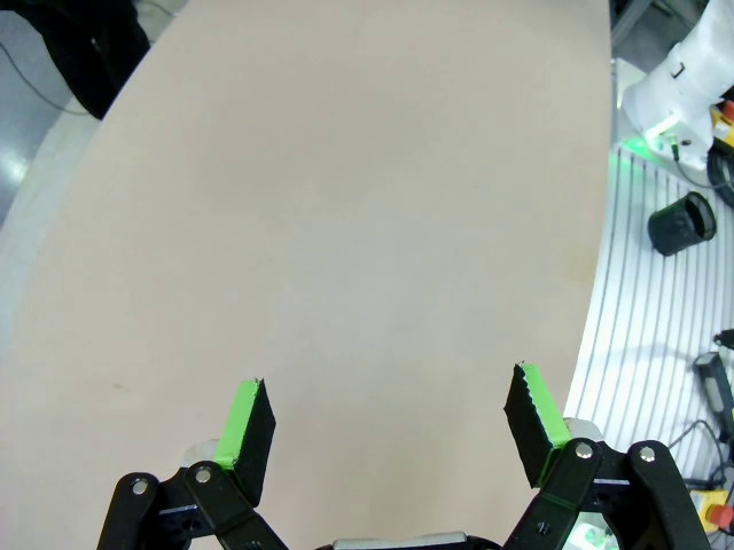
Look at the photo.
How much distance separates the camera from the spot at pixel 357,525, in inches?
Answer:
approximately 13.7 in
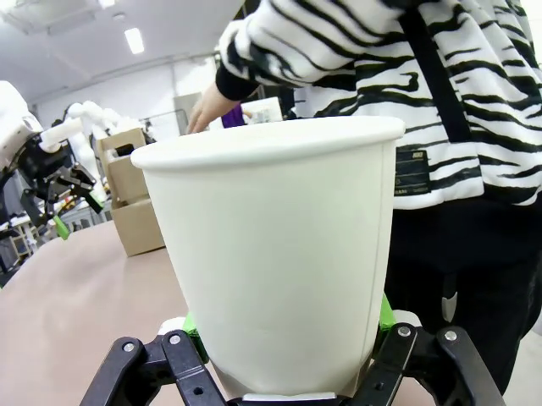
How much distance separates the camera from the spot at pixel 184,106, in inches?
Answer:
approximately 227.5 in
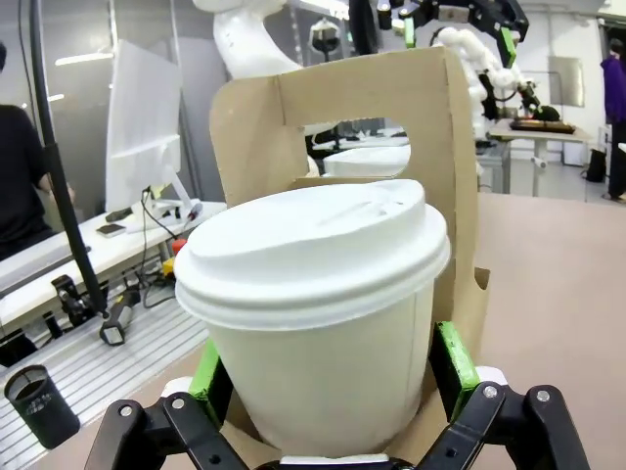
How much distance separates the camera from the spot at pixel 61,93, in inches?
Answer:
approximately 80.1 in
